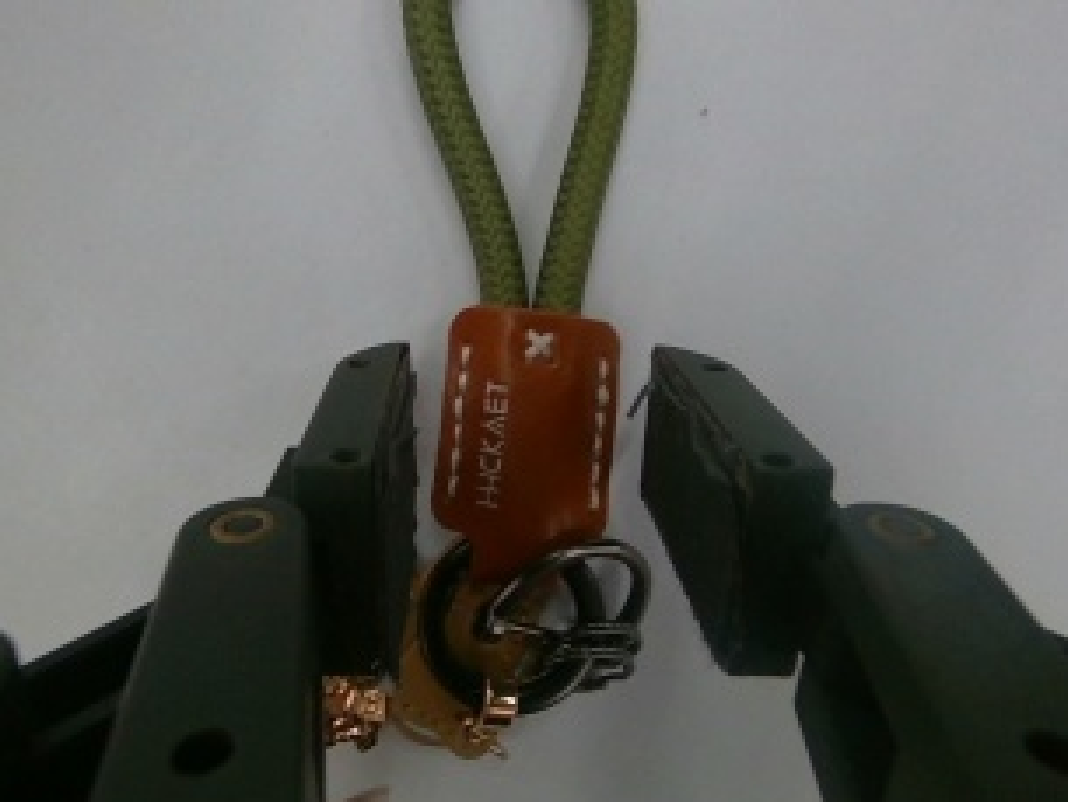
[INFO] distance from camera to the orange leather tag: 0.11 metres.
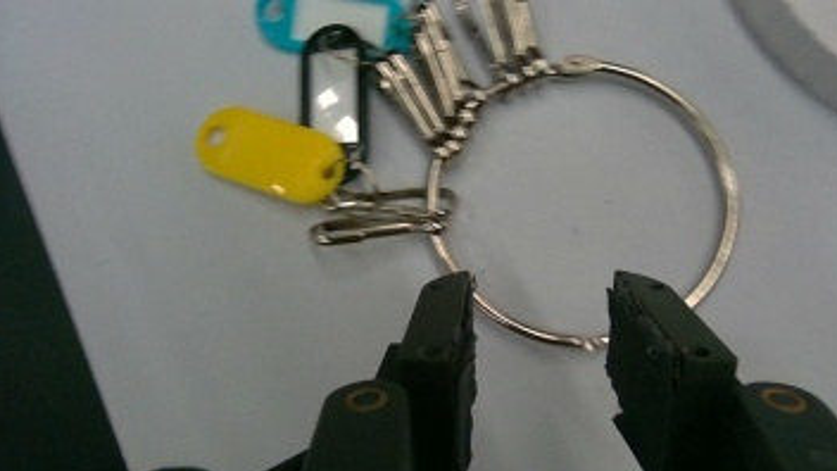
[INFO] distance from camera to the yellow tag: 0.15 metres.
